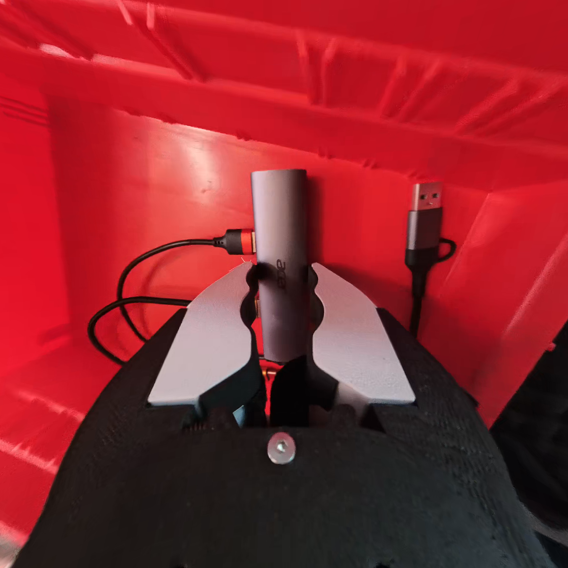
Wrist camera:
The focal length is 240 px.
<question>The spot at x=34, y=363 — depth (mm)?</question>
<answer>It's roughly 174mm from the lens.</answer>
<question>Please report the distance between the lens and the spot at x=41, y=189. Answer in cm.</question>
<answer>It's 15.9cm away.</answer>
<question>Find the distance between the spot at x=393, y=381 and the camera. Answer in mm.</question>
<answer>Approximately 66mm.</answer>
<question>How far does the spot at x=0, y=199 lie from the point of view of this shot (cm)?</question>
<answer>I'd say 14.1cm.</answer>
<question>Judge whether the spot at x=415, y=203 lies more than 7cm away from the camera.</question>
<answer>Yes</answer>
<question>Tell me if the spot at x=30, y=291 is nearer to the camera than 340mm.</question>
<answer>Yes</answer>
